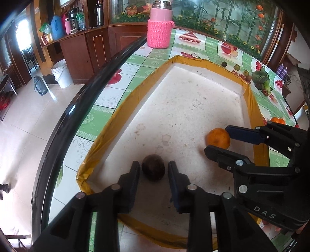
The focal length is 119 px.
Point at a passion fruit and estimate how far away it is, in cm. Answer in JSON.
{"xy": [153, 167], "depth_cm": 10.9}
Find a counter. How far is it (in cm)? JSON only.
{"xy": [108, 96], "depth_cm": 18.4}
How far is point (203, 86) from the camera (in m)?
0.22
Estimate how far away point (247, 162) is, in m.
0.08
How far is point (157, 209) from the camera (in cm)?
10.7
